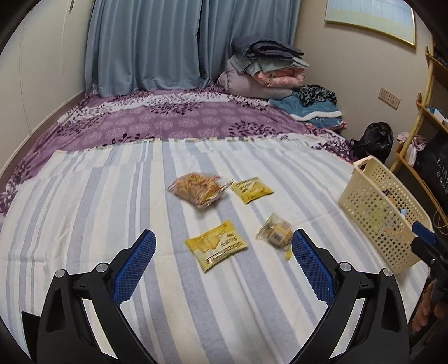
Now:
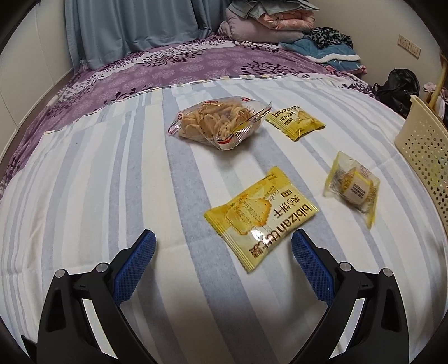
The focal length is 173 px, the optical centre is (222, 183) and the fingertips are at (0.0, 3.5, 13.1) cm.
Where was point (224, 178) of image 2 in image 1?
[198, 223]
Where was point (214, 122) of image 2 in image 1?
[196, 191]
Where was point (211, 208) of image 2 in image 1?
[189, 238]
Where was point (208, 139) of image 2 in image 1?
[192, 199]
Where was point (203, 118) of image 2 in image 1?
[190, 187]
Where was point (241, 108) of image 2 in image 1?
[213, 183]
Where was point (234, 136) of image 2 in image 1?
[206, 201]
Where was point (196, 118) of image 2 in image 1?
[186, 186]
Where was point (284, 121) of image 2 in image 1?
[242, 190]
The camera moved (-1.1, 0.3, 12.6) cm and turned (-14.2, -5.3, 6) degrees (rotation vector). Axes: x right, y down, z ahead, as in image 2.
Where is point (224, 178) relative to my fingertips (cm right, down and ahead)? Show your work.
In image 1: (198, 223)
Lens distortion: small
Corrected for the turn = (198, 223) rotated by (14.2, 5.3, -6) degrees = (217, 181)
Disparity in x = 217 − 224 = -7 px, too small to triangulate
Depth by eye ≈ 15.7 cm
Right of the camera = (x − centre x) × depth ÷ focal length = (224 − 222) × 15.7 ÷ 173 = 0.2 cm
Down from the camera = (y − centre y) × depth ÷ focal length = (178 − 183) × 15.7 ÷ 173 = -0.5 cm
From the fingertips = (right, down, depth) − fingertips = (0.2, -0.5, 15.7) − (0.0, 3.5, 13.1) = (0.2, -4.0, 2.6) cm
Between the fingers? no
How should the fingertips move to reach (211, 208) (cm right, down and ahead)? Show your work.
In image 1: (189, 238)
Lens distortion: too large to triangulate
Depth by eye ≈ 13.9 cm
Right of the camera = (x − centre x) × depth ÷ focal length = (211 − 222) × 13.9 ÷ 173 = -0.9 cm
Down from the camera = (y − centre y) × depth ÷ focal length = (208 − 183) × 13.9 ÷ 173 = 2.0 cm
From the fingertips = (right, down, depth) − fingertips = (-0.9, 2.0, 13.9) − (0.0, 3.5, 13.1) = (-0.9, -1.5, 0.8) cm
Between the fingers? maybe
